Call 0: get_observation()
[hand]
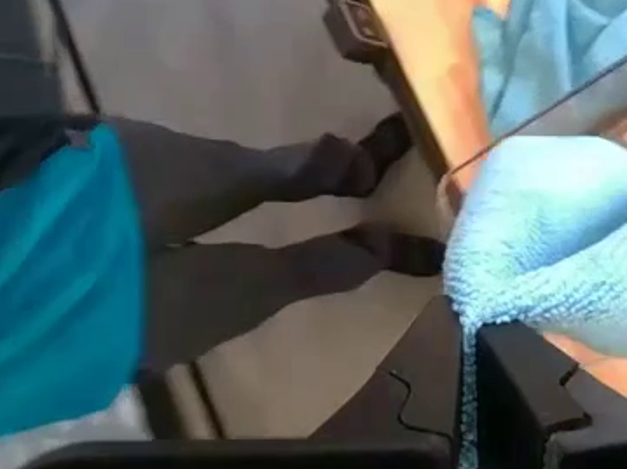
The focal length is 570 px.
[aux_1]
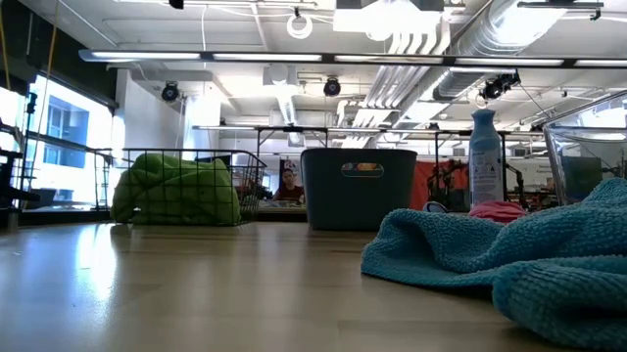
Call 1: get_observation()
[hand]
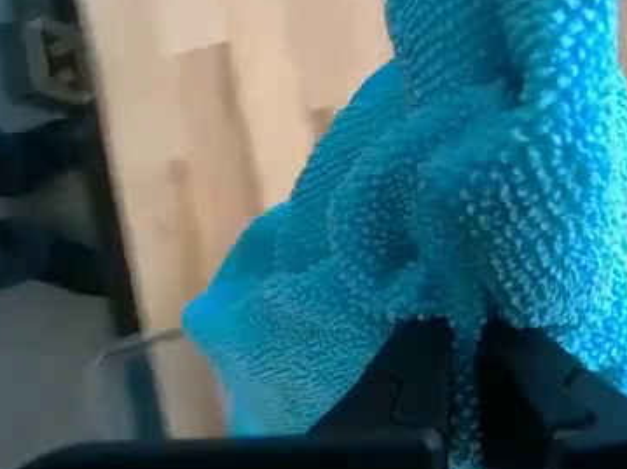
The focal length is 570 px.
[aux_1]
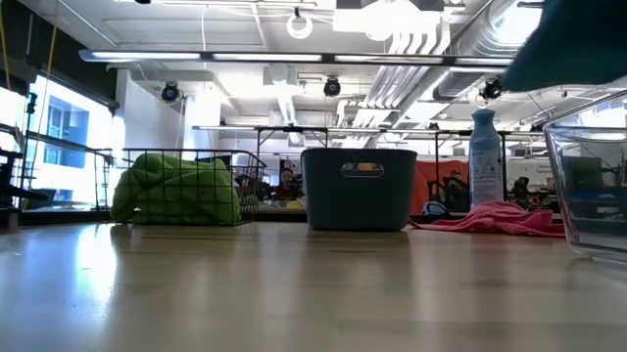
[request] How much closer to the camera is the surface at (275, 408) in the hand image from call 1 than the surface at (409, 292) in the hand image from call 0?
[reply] 1.4 m
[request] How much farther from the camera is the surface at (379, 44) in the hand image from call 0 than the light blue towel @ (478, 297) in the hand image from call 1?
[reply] 0.4 m
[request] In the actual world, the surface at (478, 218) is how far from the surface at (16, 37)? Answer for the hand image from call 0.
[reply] 2.7 m
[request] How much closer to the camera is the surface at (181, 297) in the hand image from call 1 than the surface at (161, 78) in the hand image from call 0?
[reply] 1.8 m
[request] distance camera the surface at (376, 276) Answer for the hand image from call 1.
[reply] 0.1 m
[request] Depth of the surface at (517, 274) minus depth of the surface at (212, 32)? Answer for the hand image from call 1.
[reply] -0.3 m
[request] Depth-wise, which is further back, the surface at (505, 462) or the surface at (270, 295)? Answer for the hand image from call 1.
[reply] the surface at (270, 295)
